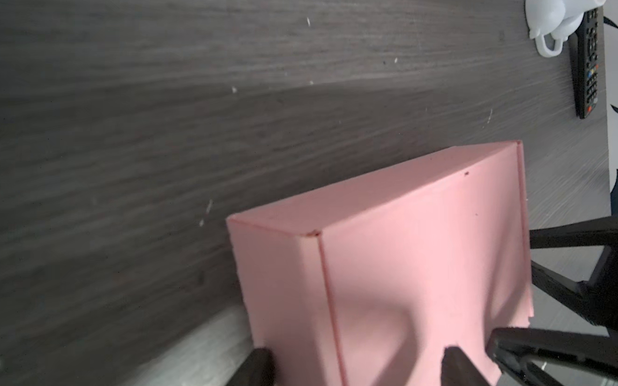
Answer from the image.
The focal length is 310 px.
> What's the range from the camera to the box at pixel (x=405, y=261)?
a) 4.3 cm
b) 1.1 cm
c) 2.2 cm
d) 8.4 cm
d
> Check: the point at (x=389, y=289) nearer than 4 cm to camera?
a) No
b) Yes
a
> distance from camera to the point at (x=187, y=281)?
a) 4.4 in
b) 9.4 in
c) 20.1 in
a
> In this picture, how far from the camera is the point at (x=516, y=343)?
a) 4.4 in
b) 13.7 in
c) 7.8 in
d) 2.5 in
a
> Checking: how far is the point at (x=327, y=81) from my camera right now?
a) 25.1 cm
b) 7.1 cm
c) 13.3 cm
c
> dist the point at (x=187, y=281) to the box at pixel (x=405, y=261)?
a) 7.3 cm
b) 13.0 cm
a
